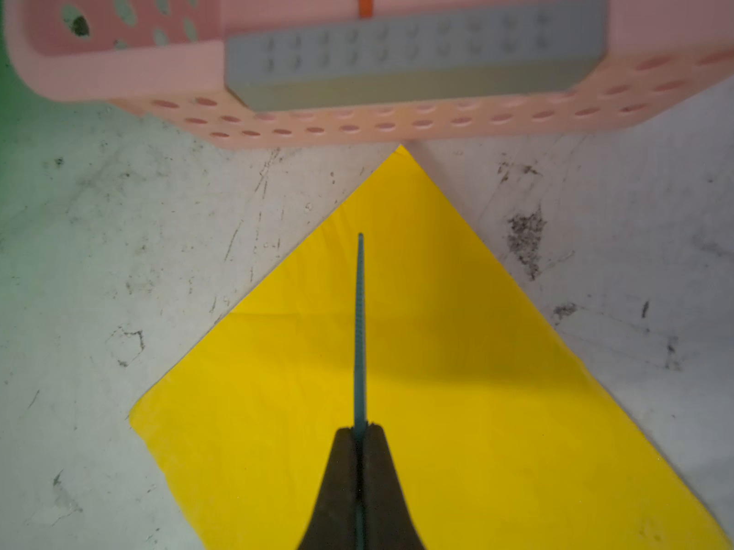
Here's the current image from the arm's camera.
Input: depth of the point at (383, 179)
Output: 14.4 cm
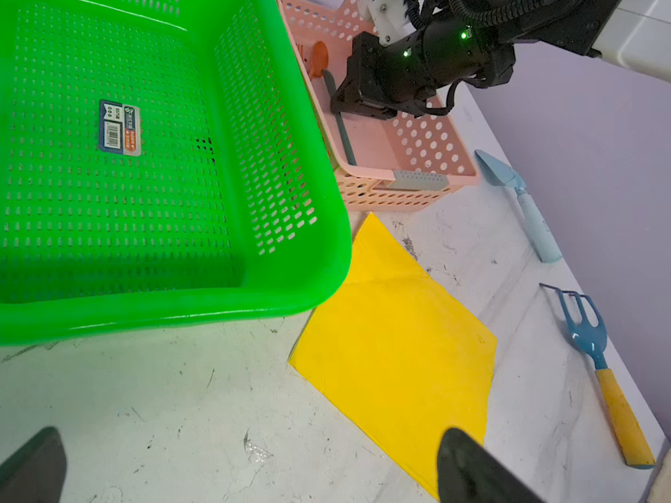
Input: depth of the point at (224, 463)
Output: 25.8 cm
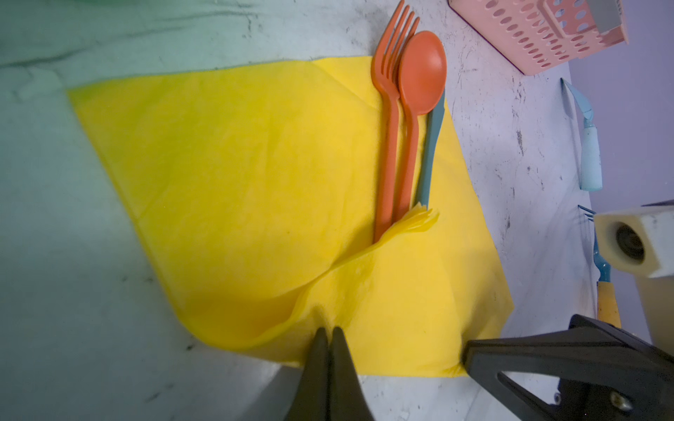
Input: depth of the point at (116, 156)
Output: 6.8 cm
